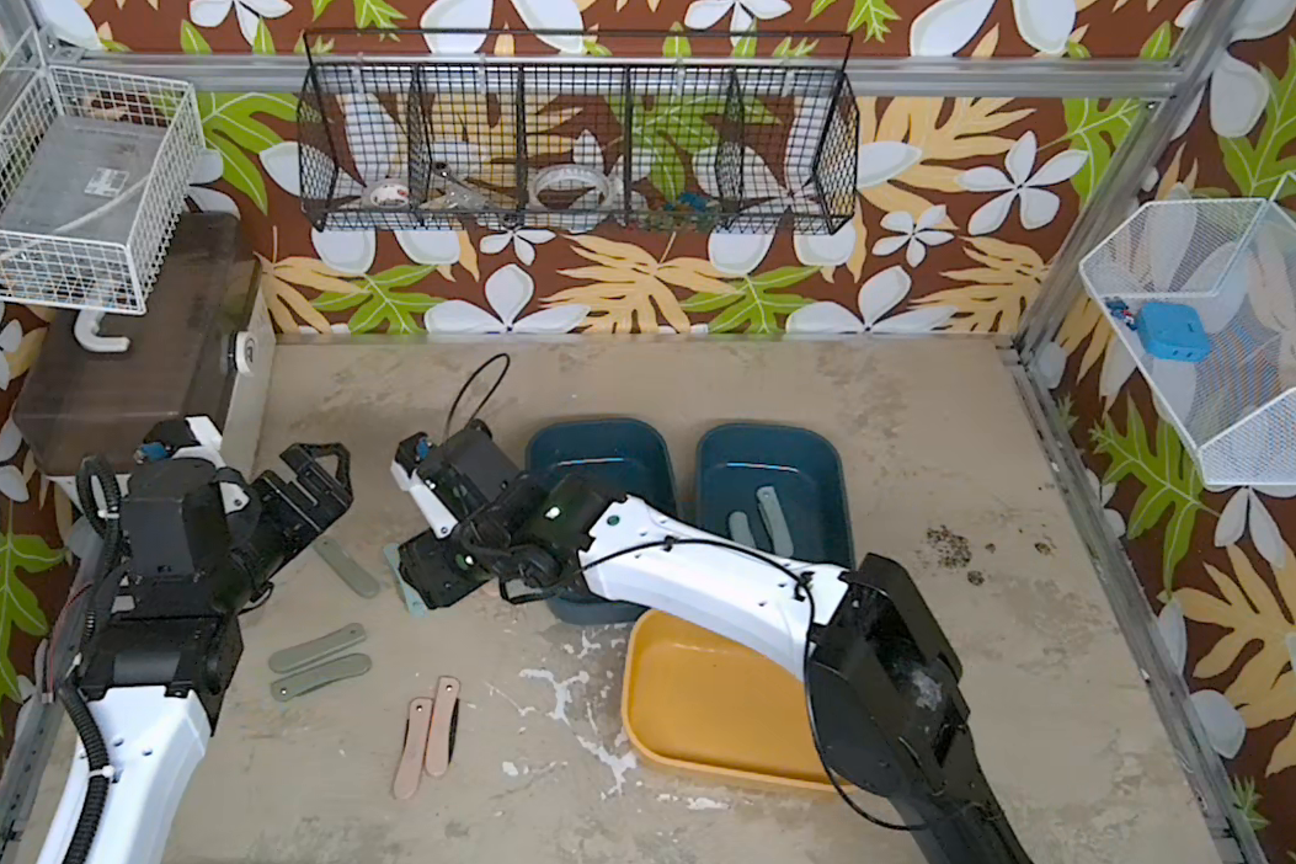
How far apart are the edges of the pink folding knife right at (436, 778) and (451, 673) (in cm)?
10.0
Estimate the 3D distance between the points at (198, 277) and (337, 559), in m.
0.348
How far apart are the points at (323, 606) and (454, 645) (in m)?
0.154
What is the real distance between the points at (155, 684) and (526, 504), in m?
0.282
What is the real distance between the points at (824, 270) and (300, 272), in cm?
68.7
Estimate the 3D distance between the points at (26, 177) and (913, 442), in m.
1.038
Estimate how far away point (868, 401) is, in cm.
116.6
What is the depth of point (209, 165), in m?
1.056
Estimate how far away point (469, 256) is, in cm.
116.5
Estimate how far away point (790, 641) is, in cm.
54.1
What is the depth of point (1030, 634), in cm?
96.2
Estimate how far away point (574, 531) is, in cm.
65.8
